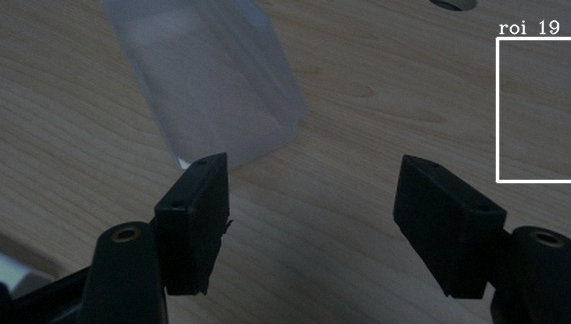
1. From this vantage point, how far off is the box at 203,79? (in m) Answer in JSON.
{"result_m": 0.209}
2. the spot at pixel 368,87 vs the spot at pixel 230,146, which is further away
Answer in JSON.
{"result": "spot at pixel 368,87"}
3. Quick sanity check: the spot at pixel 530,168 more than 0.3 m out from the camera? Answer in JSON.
{"result": false}
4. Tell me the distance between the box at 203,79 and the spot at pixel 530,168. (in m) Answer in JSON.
{"result_m": 0.218}
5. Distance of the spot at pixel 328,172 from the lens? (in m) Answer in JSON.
{"result_m": 0.174}
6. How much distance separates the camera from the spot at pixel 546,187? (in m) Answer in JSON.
{"result_m": 0.178}
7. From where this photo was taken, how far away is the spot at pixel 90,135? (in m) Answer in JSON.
{"result_m": 0.179}
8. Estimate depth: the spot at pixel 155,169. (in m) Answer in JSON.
{"result_m": 0.169}
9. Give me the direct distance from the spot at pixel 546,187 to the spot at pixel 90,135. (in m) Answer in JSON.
{"result_m": 0.274}
